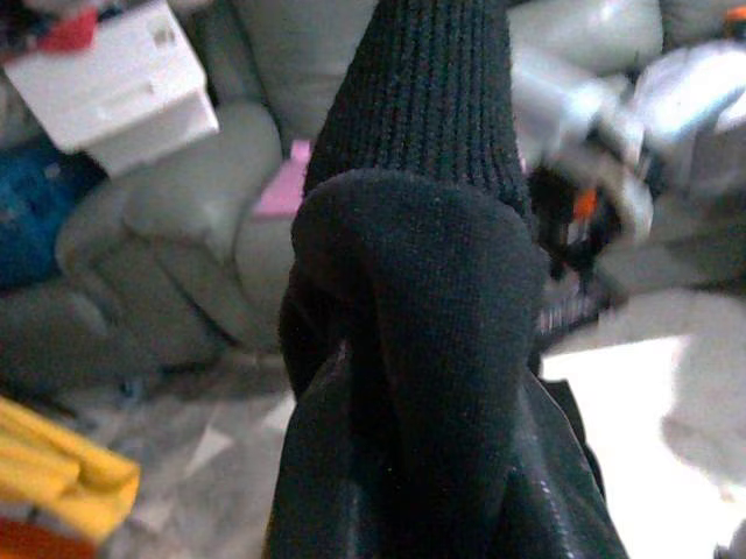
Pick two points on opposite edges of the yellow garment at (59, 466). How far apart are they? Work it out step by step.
Real size: about 13.1 cm
Opposite edges: (40, 505), (75, 434)
Size in the image = sqrt((75 - 40)^2 + (505 - 434)^2) = 79 px
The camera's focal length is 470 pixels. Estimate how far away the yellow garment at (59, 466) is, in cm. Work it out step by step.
Depth = focal length * real size / size in the image = 470 * 13.1 / 79 = 77.9 cm
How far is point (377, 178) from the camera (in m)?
0.063
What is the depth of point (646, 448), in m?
0.899
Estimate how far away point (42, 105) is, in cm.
97.1
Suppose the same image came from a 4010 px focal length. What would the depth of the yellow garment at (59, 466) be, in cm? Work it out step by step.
Depth = focal length * real size / size in the image = 4010 * 13.1 / 79 = 664.9 cm
